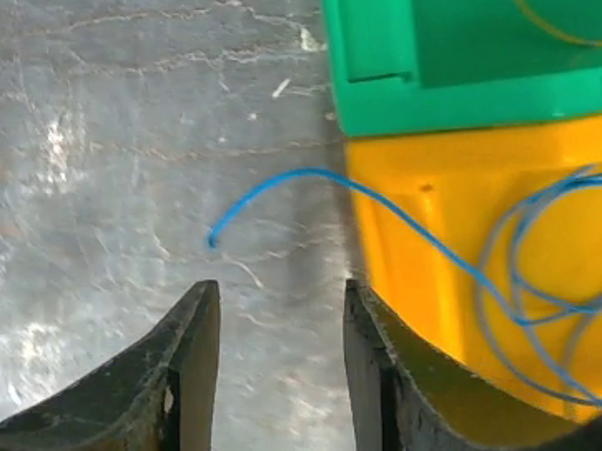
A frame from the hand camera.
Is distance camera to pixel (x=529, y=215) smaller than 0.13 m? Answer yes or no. No.
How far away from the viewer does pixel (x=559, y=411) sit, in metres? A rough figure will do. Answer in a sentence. The estimated depth of pixel (x=559, y=411) from the camera is 0.23 m.
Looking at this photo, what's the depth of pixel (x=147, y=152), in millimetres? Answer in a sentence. Pixel (x=147, y=152) lies at roughly 215 mm from the camera.
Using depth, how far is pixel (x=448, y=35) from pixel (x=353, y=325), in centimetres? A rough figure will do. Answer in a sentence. From pixel (x=448, y=35) to pixel (x=353, y=325) it is 12 cm.
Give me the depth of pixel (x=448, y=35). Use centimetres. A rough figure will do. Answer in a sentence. Pixel (x=448, y=35) is at a depth of 21 cm.
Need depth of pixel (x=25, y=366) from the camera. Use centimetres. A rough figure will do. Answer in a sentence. Pixel (x=25, y=366) has a depth from the camera of 22 cm.
